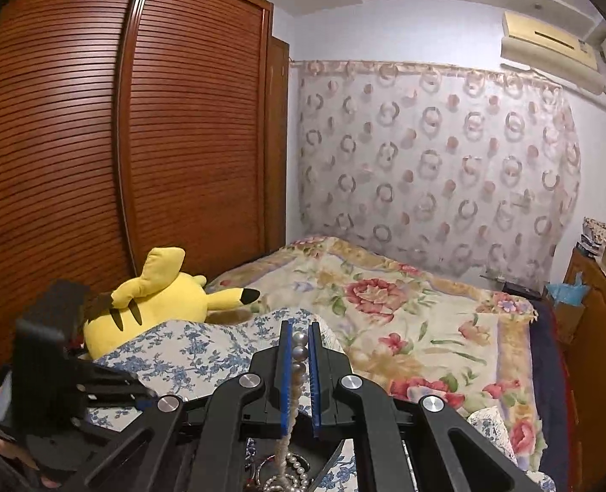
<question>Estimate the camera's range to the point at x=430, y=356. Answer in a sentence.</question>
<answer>It's 0.71 meters away.</answer>
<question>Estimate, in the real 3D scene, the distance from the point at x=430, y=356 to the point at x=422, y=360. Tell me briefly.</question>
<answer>Best guess: 0.04 meters.</answer>
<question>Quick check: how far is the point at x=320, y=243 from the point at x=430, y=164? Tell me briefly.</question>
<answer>Around 1.05 meters, point to point.</answer>
